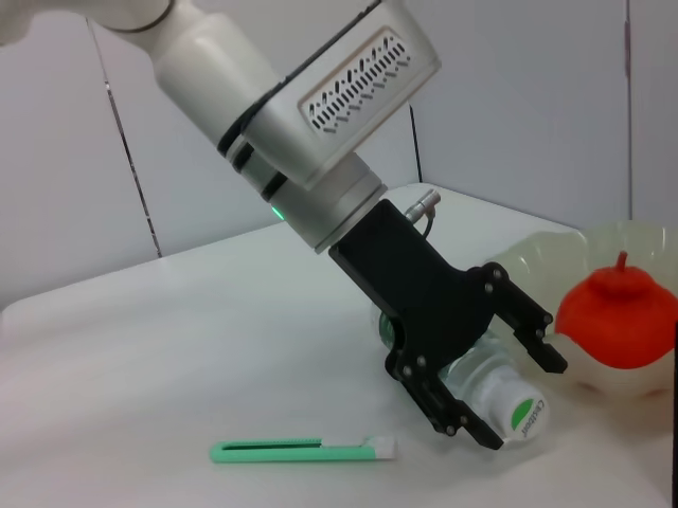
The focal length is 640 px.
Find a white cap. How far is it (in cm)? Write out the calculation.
Pixel: (519, 410)
Opposite edges: (494, 386), (540, 431)
Span in pixels = √((540 − 494)² + (431 − 386)²) = 64 px
Actual span ≈ 3.6 cm
Distance = focal length × actual span ÷ span in pixels = 640 × 3.6 ÷ 64 = 36.0 cm
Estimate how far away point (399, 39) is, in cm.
31.4
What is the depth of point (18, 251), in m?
0.80
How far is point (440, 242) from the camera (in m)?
0.74
